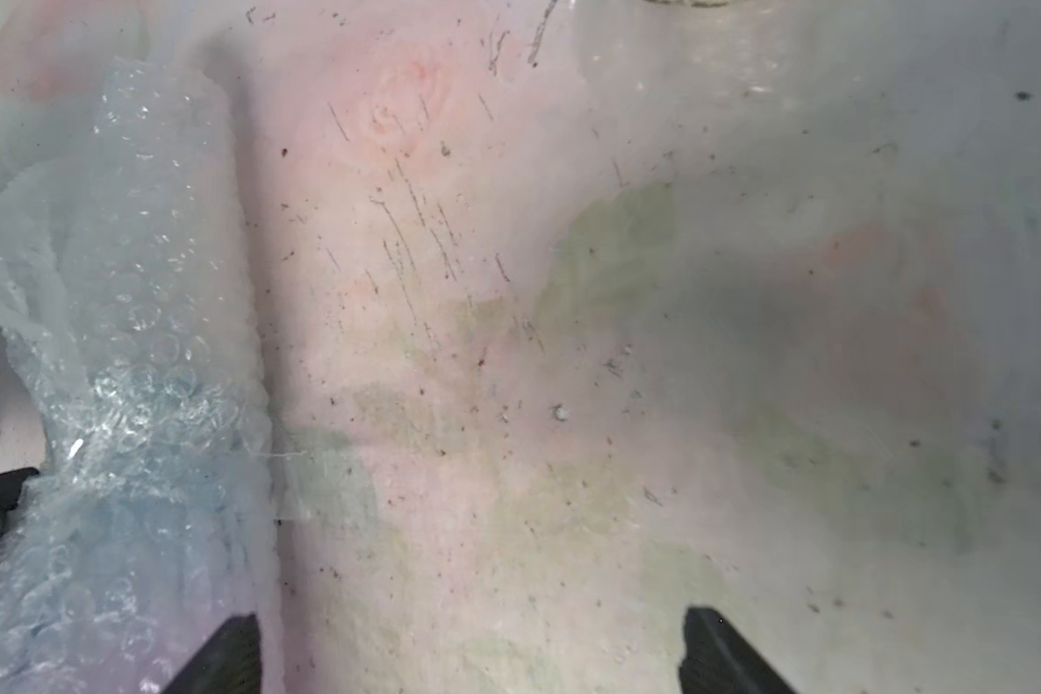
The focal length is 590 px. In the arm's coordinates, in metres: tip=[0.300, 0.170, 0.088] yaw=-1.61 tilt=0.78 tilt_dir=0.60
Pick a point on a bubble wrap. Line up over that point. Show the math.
Bubble wrap: at (100, 261)
Where the gripper would land: (602, 536)
Error right in the image ≈ -0.140 m
Error up in the image ≈ 0.073 m
Image right, in the arm's axes = (cos(yaw), sin(yaw)) = (cos(-1.61), sin(-1.61)) = (-0.039, -0.999)
Image up, in the arm's axes = (-sin(yaw), cos(yaw)) = (0.999, -0.039)
Move = error right × image right + error up × image up = -0.140 × (-0.039, -0.999) + 0.073 × (0.999, -0.039) = (0.078, 0.137) m
New position = tip + move = (0.300, 0.170) + (0.078, 0.137) = (0.378, 0.307) m
Length of the move = √(0.078² + 0.137²) = 0.158 m
Lined up to begin with (within 0.02 m)? 0.158 ≥ 0.02, so no
